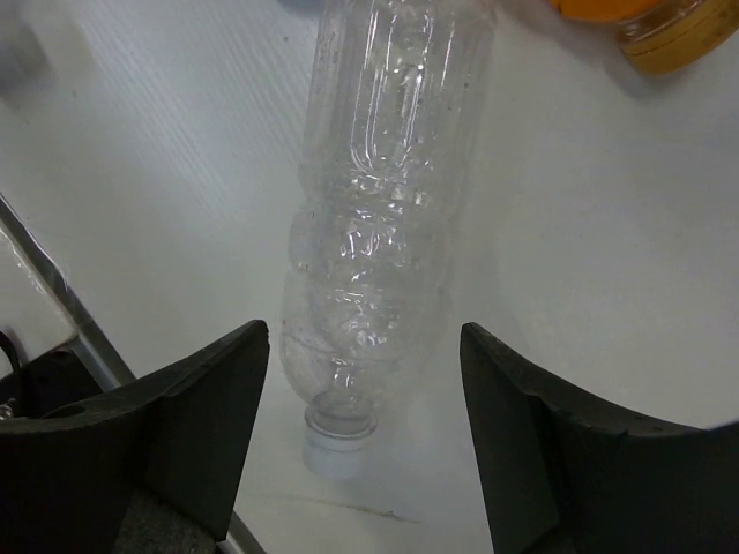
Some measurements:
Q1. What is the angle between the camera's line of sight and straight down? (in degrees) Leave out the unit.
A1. 14

